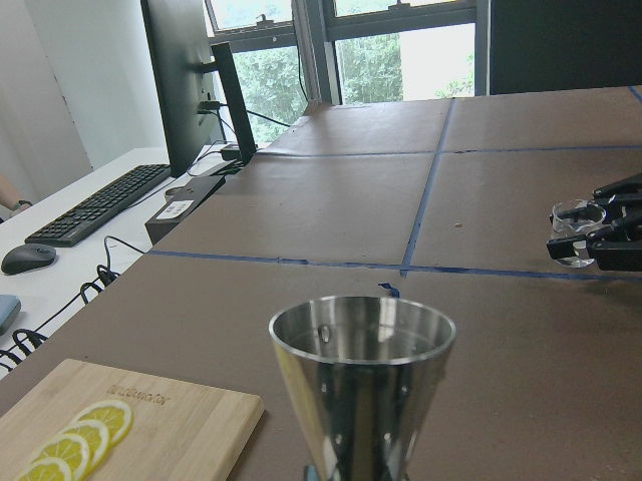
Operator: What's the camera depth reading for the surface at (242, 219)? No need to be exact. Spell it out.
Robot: seventy-seven centimetres
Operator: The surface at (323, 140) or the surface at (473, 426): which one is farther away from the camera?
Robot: the surface at (323, 140)
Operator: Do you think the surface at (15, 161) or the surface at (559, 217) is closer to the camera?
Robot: the surface at (559, 217)
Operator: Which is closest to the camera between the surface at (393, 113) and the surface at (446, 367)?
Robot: the surface at (446, 367)
